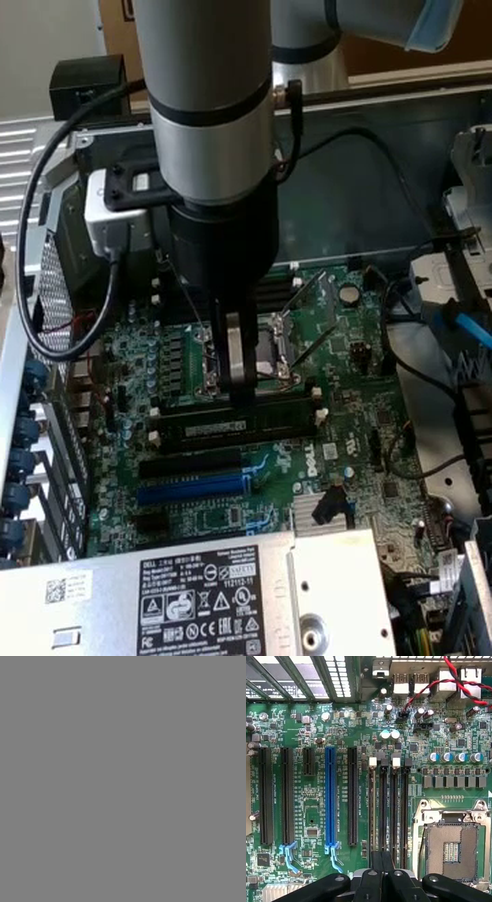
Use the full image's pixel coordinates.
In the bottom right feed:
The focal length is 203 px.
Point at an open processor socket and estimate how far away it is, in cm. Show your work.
Location: (453, 848)
Opposite edges: (413, 845), (490, 845)
Size in pixels = 490 - 413 = 77 px
True size ≈ 7.6 cm
Distance from the camera = focal length × true size / size in pixels = 203 × 7.6 / 77 = 20.0 cm
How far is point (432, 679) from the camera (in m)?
0.177
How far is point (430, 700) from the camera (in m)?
0.188
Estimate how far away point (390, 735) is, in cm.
19.0
